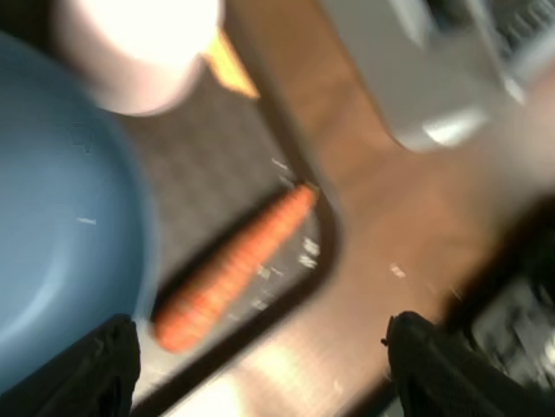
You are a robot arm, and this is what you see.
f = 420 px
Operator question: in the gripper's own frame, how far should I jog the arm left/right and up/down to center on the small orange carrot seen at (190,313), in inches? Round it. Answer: You'd move 1 inch to the left and 4 inches down.
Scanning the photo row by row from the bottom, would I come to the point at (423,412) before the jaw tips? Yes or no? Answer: Yes.
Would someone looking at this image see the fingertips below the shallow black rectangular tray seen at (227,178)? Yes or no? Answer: Yes.
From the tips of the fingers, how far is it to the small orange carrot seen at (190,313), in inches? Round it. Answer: My estimate: 6 inches.
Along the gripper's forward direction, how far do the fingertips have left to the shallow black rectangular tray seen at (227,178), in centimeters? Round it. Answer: Around 17 centimeters to go.
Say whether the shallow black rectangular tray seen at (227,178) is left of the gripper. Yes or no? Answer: yes
